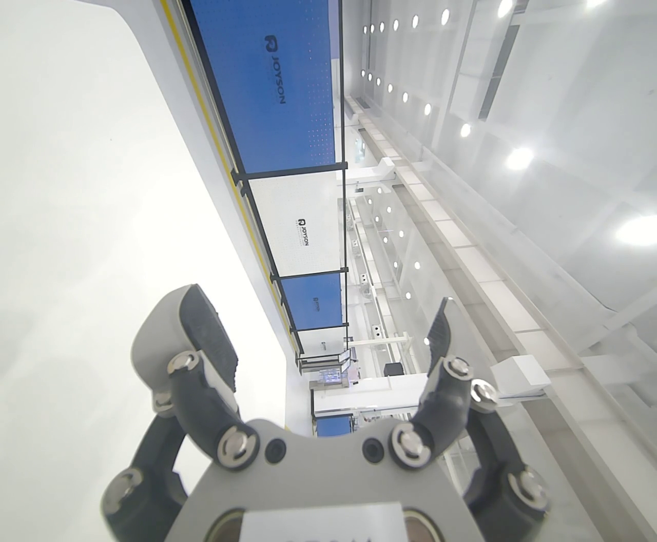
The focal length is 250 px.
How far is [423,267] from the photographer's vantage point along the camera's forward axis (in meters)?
4.554

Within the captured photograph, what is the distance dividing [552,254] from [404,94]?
4.032 meters

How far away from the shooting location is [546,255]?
2.540 m

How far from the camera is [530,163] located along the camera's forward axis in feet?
8.155

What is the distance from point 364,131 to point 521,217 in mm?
4318

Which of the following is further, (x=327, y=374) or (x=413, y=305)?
(x=413, y=305)

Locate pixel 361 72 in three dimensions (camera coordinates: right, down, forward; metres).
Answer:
(1.012, -5.418, 5.897)

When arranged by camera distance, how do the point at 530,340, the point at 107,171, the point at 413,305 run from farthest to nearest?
the point at 413,305 → the point at 530,340 → the point at 107,171

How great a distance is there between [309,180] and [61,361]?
2.234m

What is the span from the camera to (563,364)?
2518 millimetres

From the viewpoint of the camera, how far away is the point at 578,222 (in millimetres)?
2135

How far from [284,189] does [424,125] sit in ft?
11.423

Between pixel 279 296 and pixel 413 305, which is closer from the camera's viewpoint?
pixel 279 296

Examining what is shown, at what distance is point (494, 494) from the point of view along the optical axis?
0.195ft

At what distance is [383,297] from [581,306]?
3353 millimetres

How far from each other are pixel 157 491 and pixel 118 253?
0.870ft

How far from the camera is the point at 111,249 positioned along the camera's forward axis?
0.237 metres

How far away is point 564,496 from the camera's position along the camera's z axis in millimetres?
2180

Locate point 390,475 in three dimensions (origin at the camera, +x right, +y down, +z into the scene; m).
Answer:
(0.016, 0.045, 0.055)

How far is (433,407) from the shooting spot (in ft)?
0.235

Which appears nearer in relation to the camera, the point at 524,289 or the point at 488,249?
the point at 524,289

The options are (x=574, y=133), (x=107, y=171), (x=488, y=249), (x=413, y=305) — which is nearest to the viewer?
(x=107, y=171)

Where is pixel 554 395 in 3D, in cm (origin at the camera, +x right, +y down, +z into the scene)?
(246.9, 116.9, 239.8)
